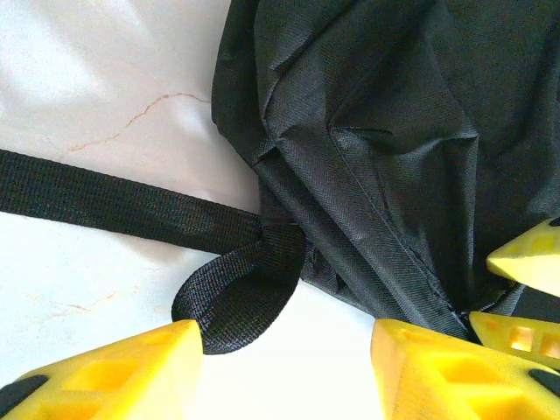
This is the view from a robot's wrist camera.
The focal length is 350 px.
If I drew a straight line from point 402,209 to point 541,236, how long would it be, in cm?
7.1 centimetres.

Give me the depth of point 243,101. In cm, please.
15.6 centimetres.

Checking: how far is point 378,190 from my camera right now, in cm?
17.6 centimetres.

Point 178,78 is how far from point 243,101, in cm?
5.1 centimetres.

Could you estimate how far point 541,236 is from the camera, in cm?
17.6 centimetres.

